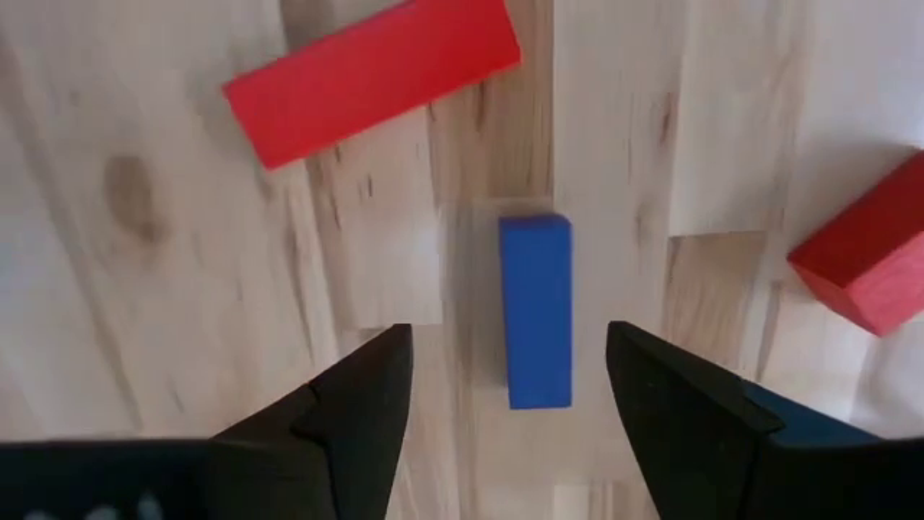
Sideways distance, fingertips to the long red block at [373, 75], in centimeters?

4.1 centimeters to the left.

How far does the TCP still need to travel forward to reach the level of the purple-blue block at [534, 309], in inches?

2.3 inches.

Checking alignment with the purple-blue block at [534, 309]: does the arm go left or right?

Right.

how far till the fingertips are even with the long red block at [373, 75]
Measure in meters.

0.057 meters.

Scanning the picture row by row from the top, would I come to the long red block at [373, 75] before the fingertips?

Yes.

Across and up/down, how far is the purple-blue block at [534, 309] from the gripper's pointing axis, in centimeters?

1.3 centimeters to the right, 2.1 centimeters down.

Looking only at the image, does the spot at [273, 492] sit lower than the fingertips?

Yes.

